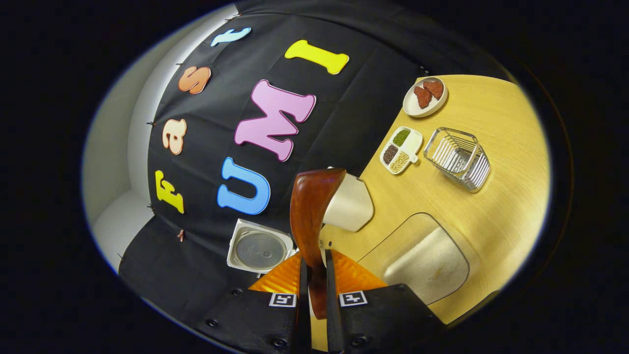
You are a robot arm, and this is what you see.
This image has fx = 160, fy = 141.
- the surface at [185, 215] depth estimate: 31.7 inches
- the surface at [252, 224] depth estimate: 19.8 inches
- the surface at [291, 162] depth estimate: 28.6 inches
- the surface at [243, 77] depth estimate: 20.8 inches
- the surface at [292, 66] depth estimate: 20.2 inches
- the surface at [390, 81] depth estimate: 20.7 inches
